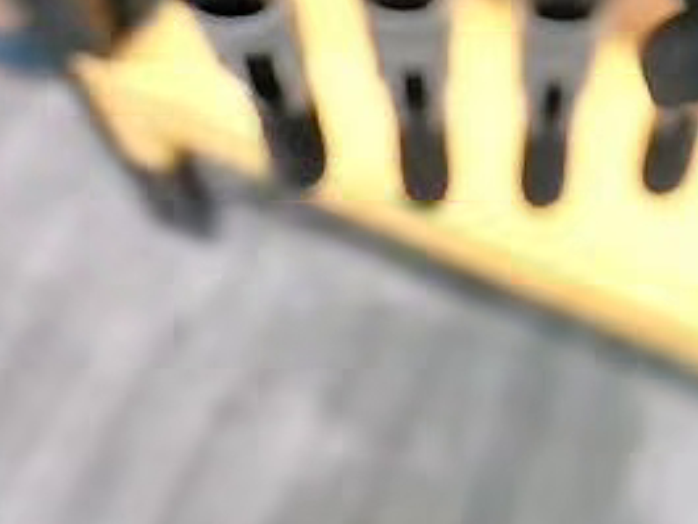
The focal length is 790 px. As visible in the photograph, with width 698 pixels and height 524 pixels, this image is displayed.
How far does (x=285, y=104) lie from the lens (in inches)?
6.50

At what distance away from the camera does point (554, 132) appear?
0.169 meters

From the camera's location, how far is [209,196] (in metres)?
0.631

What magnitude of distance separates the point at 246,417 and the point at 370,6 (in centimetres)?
46.2

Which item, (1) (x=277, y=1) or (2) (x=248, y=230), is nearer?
(1) (x=277, y=1)

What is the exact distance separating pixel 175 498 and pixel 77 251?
0.205 metres

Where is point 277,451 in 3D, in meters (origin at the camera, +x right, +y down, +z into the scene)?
(-0.049, 0.134, 0.562)

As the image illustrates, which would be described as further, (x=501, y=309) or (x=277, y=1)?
(x=501, y=309)

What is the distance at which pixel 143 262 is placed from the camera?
630 millimetres

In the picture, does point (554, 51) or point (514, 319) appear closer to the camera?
point (554, 51)

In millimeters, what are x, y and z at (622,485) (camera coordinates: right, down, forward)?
(198, 162, 545)

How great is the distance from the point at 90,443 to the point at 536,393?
12.47 inches

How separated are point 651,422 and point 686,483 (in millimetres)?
50

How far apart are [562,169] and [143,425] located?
0.458 meters

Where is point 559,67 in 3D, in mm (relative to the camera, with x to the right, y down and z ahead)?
(40, -36, 150)

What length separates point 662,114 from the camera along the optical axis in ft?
0.480

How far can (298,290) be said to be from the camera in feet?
2.019

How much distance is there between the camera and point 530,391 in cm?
57.7

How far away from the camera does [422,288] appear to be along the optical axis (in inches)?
24.17

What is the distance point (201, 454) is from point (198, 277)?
0.443 feet

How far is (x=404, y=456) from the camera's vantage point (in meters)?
0.558
